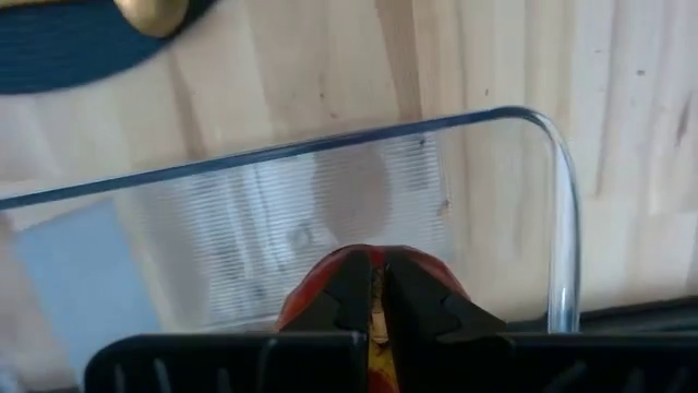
depth at pixel (x=285, y=64) (centimetres) = 20.5
shallower of pixel (x=398, y=316) and pixel (x=421, y=123) = pixel (x=398, y=316)
pixel (x=622, y=60) vs pixel (x=548, y=251) farther = pixel (x=548, y=251)
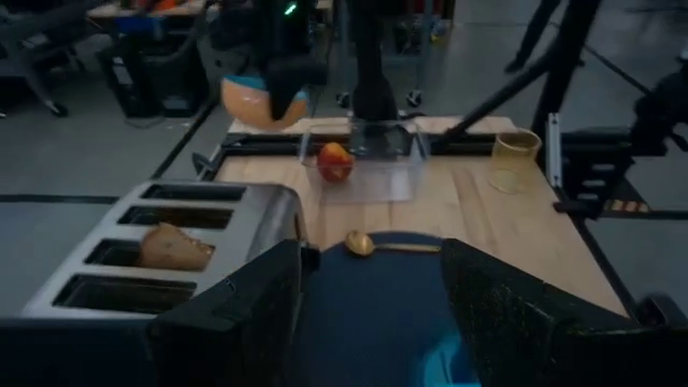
depth at pixel (x=38, y=300) (centimetres) = 33.5
shallower of pixel (x=634, y=281) and pixel (x=57, y=100) = pixel (x=634, y=281)
pixel (x=165, y=119) vs pixel (x=76, y=261) farther = pixel (x=165, y=119)
